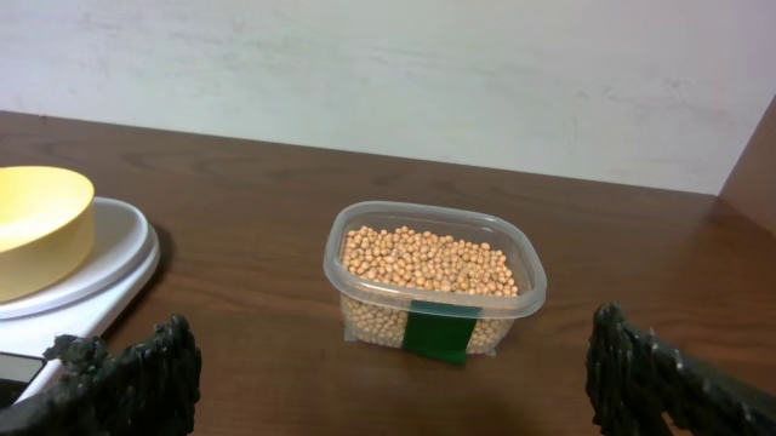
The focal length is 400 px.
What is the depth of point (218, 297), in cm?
32.7
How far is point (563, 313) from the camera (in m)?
0.36
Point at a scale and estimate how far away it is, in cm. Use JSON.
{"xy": [74, 308], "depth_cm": 26.3}
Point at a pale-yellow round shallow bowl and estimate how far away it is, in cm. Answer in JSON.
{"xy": [46, 194], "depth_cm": 30.0}
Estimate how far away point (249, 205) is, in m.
0.45
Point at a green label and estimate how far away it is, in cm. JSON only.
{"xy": [438, 333], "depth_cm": 27.4}
